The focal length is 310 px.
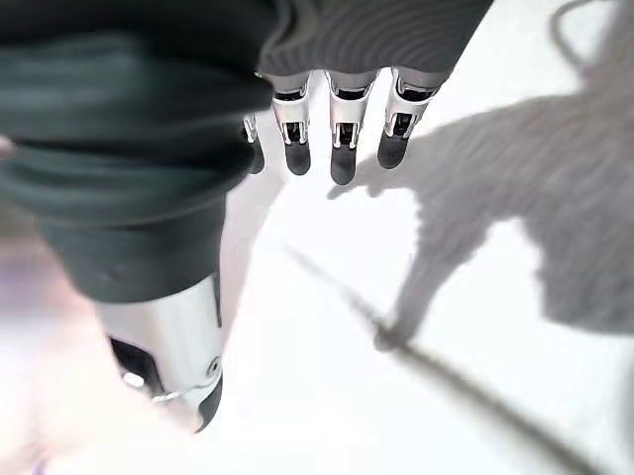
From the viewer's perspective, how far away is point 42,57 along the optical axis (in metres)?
0.039

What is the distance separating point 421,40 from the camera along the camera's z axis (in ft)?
0.230

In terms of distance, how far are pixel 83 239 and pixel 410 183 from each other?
193mm

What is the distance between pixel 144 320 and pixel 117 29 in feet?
0.164

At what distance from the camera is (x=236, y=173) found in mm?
59

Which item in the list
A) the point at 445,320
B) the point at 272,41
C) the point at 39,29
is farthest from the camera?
the point at 445,320

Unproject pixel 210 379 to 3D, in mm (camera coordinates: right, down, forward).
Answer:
(-24, 34, 83)

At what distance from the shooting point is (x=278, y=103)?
0.480 ft

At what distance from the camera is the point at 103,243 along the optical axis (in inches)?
2.12

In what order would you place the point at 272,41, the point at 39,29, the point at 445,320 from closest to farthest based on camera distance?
the point at 39,29
the point at 272,41
the point at 445,320

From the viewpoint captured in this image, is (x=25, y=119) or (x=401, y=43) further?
(x=401, y=43)

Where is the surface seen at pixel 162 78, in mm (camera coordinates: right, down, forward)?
(-19, -24, 43)

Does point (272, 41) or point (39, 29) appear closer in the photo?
point (39, 29)

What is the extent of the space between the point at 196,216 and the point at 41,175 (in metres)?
0.023

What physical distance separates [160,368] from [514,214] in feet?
0.598

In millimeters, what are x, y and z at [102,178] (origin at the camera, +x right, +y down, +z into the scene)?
(-30, -11, 48)

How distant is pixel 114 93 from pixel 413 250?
0.177m

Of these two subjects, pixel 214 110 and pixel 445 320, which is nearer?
pixel 214 110

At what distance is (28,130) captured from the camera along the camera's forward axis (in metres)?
0.043

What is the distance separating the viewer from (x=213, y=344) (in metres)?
0.079

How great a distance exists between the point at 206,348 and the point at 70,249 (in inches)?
1.45

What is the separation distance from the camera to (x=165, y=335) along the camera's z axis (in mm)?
68

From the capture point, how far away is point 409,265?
19.0 cm
